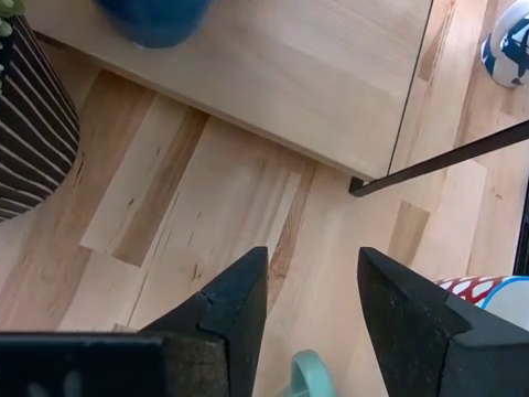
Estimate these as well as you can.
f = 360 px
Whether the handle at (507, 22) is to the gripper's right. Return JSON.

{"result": true}

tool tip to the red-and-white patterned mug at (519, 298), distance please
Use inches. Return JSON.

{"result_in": 7}

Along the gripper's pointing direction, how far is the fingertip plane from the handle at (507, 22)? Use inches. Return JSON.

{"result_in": 11}

